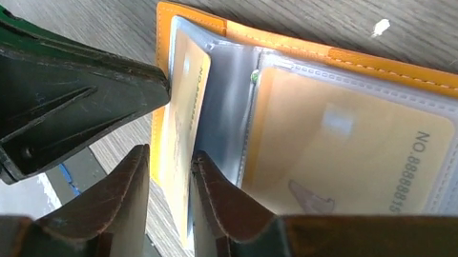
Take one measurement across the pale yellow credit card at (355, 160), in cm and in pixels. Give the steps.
True size ≈ 6.0 cm
Endpoints: (249, 133), (435, 182)
Size in the image = √((435 − 249)² + (182 − 133)²) = 192 px
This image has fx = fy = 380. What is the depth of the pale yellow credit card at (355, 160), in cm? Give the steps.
Depth = focal length × true size / size in the image = 380 × 6.0 / 192 = 11.9 cm
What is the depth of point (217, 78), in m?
0.14
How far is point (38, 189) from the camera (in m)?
0.42
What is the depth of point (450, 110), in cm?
9.4
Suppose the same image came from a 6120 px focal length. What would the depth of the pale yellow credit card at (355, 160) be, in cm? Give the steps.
Depth = focal length × true size / size in the image = 6120 × 6.0 / 192 = 191.2 cm
